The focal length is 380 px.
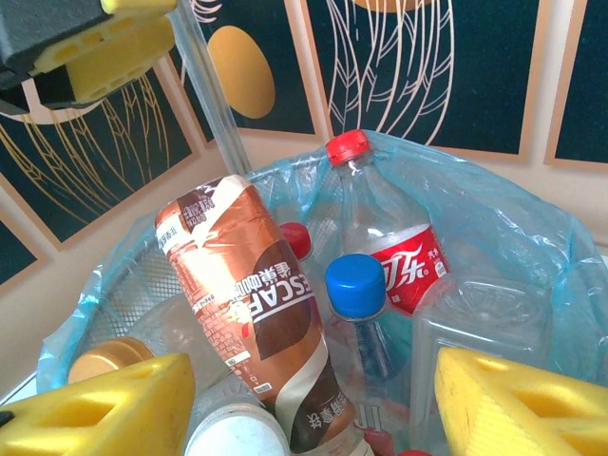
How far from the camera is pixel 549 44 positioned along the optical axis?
1.379 ft

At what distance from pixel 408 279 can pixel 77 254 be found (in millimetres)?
632

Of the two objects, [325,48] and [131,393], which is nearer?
[131,393]

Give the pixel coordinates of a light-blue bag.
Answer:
(494, 237)

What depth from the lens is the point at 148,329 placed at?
0.716ft

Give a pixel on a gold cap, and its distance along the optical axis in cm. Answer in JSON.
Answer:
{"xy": [109, 359], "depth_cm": 16.3}

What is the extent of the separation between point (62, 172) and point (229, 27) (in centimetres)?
38.3

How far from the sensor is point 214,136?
837 mm

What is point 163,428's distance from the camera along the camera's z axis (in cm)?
7.6

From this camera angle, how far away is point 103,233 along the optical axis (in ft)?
2.256

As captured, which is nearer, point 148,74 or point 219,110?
point 148,74

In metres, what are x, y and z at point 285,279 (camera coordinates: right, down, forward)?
(-0.009, 0.023, 0.178)

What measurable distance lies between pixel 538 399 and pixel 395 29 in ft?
1.775

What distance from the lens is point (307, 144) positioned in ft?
2.447

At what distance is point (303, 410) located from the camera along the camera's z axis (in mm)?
168

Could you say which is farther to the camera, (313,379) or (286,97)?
(286,97)

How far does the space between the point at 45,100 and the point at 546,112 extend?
52.3 centimetres

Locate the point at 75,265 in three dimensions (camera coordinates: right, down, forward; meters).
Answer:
(-0.405, 0.060, 0.661)

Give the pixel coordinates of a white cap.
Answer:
(237, 432)

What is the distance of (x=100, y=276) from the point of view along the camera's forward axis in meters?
0.224
